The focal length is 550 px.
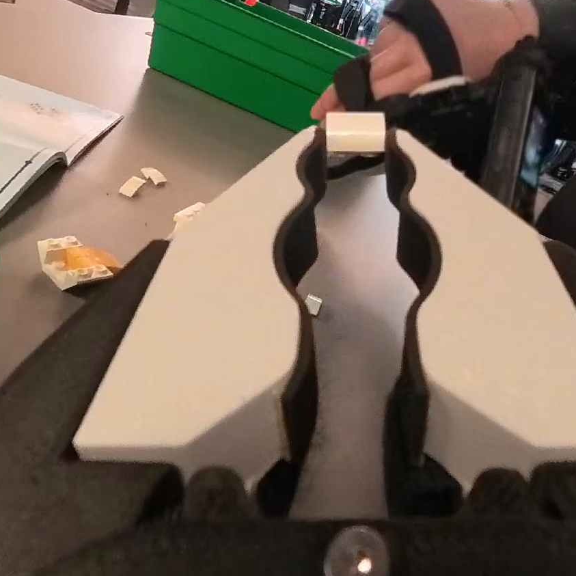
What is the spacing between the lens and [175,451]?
0.070 m

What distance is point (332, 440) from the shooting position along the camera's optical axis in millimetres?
225

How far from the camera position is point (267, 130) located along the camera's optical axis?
1.856 feet

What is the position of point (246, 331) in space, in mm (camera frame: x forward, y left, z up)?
(82, 5, -5)

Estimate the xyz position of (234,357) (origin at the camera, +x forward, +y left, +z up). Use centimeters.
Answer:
(7.9, 0.6, -0.8)

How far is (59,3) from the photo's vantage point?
2.444ft

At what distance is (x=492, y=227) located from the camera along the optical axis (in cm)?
9.4

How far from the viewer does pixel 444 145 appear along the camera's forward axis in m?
0.339

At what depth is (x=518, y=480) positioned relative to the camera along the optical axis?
62 millimetres

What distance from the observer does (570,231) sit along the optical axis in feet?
3.106

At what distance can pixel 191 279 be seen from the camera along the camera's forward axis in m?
0.091
